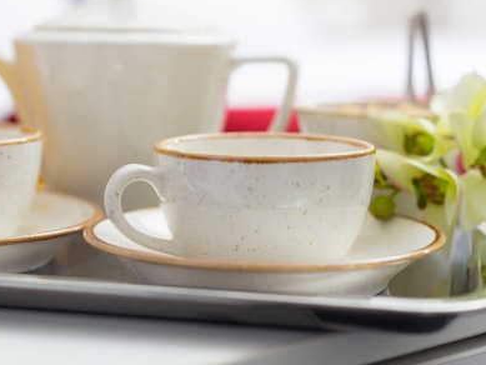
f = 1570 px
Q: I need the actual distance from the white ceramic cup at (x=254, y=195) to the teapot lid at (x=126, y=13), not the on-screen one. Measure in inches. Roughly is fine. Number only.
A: 9
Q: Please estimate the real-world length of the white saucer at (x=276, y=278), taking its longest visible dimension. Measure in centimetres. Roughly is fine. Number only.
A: 16
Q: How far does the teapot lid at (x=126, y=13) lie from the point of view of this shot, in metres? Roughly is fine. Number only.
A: 0.91
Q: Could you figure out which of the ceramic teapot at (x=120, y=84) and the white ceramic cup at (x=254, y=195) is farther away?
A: ceramic teapot
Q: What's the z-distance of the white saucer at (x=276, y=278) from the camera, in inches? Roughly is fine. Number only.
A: 28
